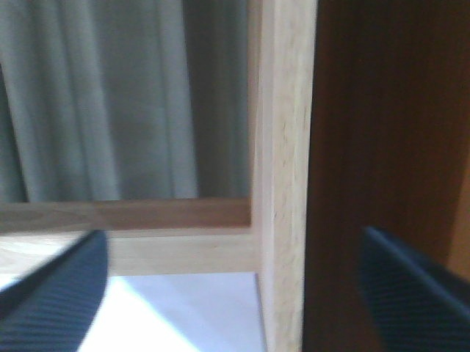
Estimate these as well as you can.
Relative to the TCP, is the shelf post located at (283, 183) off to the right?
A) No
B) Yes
B
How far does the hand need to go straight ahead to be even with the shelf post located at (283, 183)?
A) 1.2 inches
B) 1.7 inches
B
